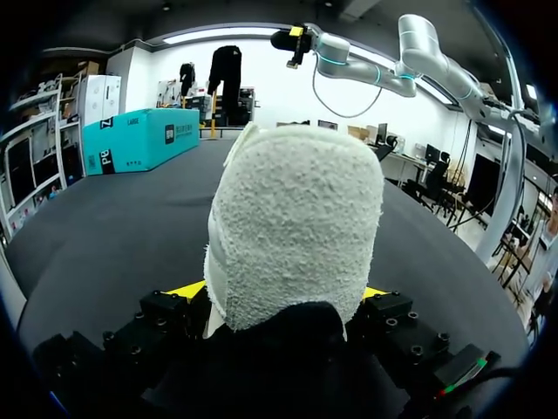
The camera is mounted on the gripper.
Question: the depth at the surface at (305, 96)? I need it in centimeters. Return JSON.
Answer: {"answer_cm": 265.6}

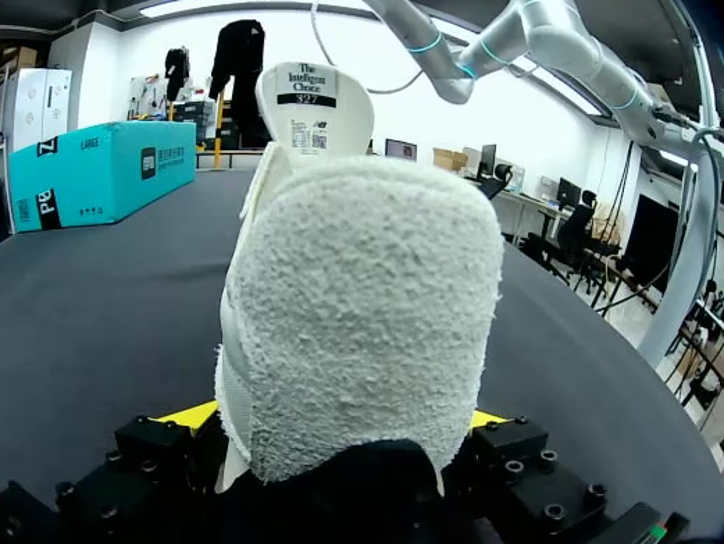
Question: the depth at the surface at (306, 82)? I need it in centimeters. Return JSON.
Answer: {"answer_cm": 12.3}

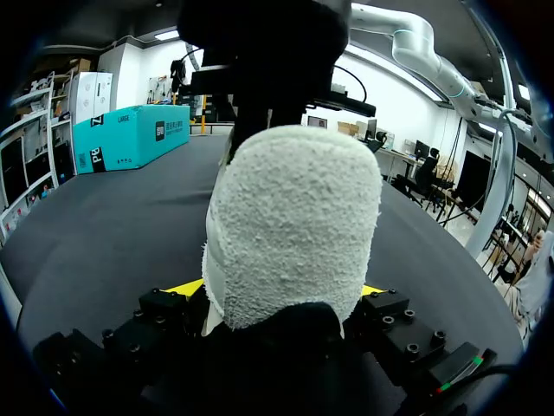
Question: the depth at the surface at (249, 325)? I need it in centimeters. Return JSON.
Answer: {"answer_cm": 6.0}

